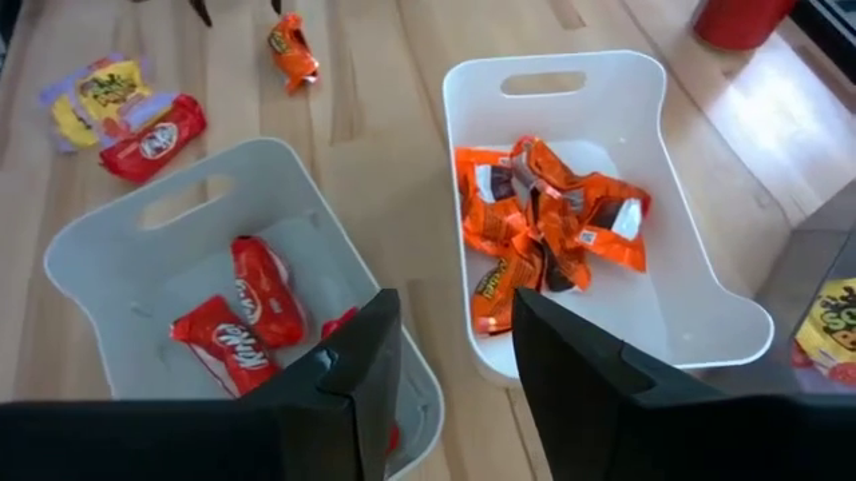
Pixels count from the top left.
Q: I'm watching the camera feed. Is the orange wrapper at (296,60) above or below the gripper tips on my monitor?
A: In the photo, the orange wrapper at (296,60) is above the gripper tips.
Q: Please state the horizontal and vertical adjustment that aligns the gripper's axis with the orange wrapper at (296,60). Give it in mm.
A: Shift 121 millimeters to the left and 67 millimeters up.
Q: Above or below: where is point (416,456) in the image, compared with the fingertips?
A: In the image, point (416,456) is below the fingertips.
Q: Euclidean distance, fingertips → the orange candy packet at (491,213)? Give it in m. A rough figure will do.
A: I estimate 0.18 meters.
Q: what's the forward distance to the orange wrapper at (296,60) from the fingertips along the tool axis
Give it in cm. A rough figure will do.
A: About 30 centimeters along the axis.
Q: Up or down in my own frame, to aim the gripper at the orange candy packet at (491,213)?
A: It's down in the gripper's frame.
